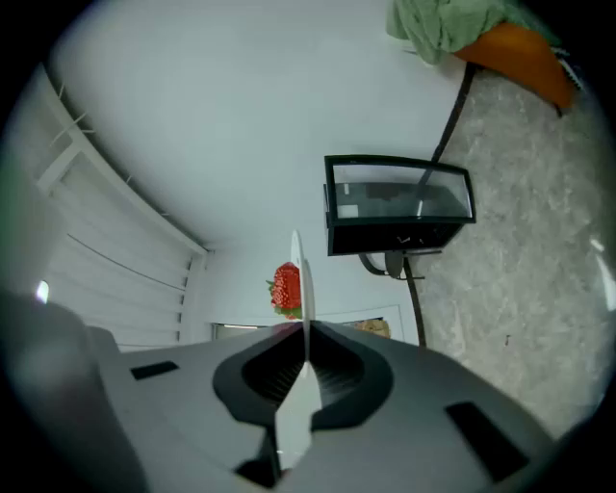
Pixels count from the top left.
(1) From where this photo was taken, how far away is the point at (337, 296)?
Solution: I'd say 1.52 metres.
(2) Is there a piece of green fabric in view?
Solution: Yes, there is.
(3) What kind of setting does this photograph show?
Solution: It shows an indoor room with pale walls and a mottled grey floor.
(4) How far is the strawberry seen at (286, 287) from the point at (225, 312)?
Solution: roughly 1.87 metres
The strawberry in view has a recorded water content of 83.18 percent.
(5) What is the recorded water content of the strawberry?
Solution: The recorded water content of the strawberry is 83.18 percent.
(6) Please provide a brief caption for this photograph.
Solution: Gripper view of a room with a strawberry
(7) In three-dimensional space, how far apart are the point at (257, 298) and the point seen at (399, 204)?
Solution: About 1.63 metres apart.
